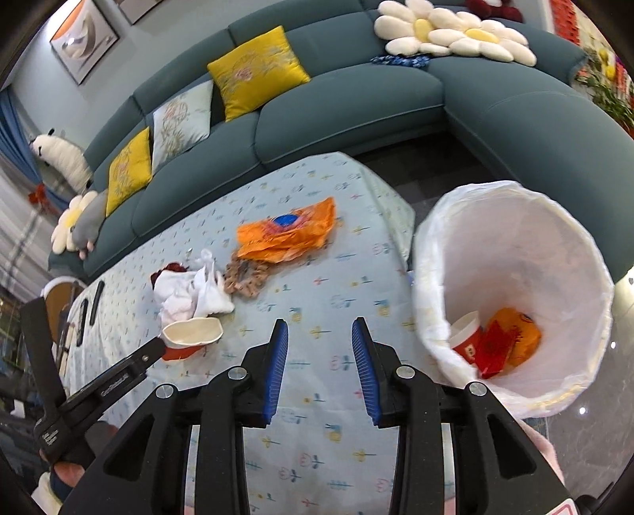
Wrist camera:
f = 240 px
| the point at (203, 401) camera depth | 7 cm |
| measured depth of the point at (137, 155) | 100 cm |
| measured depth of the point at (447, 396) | 7 cm |
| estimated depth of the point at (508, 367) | 27 cm |
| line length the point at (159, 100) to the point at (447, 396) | 169 cm |
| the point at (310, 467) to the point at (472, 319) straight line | 30 cm |
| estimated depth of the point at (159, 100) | 97 cm |
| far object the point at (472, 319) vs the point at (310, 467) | The point at (472, 319) |
